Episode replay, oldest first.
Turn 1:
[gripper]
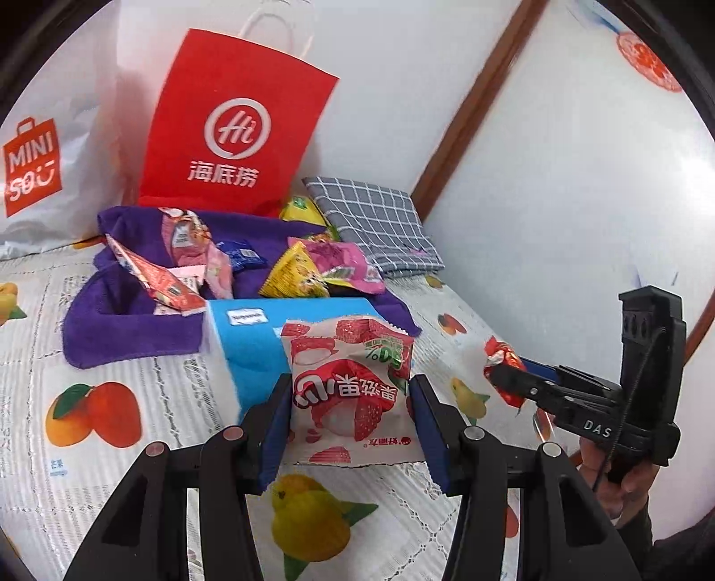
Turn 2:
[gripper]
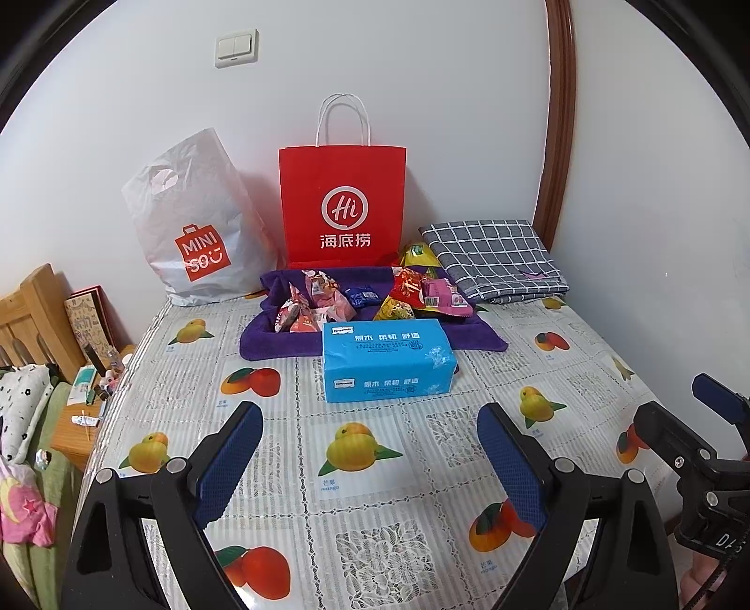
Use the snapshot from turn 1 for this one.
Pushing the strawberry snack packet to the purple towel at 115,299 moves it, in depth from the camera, farther
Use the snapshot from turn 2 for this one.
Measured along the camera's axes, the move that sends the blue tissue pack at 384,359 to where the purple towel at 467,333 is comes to 12.9 centimeters right, 2.6 centimeters up and 9.4 centimeters forward.
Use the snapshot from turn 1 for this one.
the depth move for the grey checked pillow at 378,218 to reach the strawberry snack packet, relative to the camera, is closer
